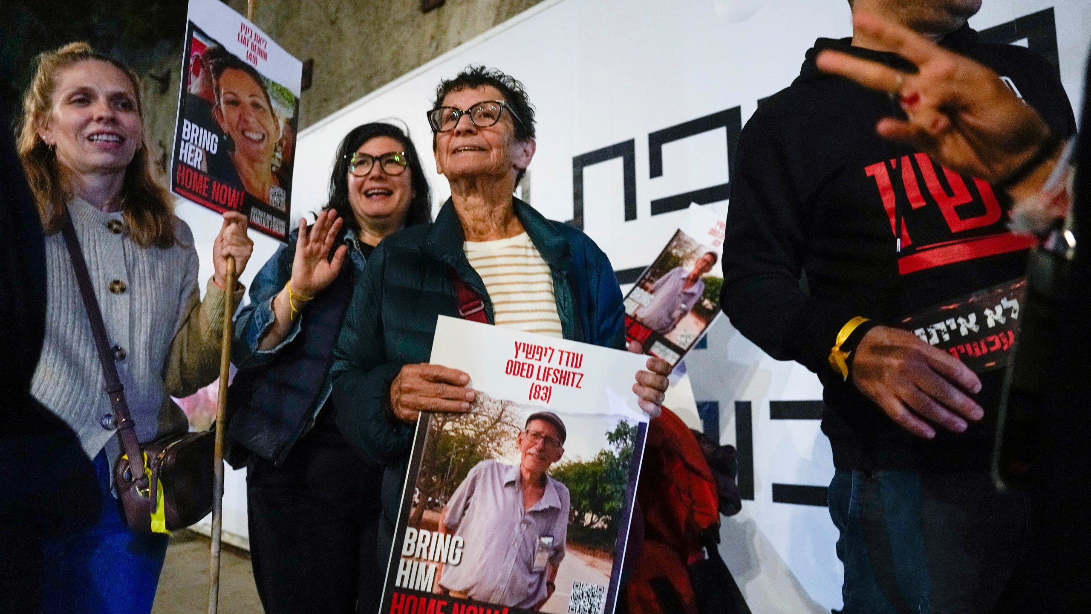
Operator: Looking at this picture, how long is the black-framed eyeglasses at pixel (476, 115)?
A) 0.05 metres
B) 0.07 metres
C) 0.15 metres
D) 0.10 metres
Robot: C
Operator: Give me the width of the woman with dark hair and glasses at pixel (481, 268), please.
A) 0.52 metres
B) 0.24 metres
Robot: A
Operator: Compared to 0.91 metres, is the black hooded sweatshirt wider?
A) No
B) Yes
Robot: A
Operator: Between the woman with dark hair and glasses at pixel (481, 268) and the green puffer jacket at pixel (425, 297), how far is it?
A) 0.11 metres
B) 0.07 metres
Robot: A
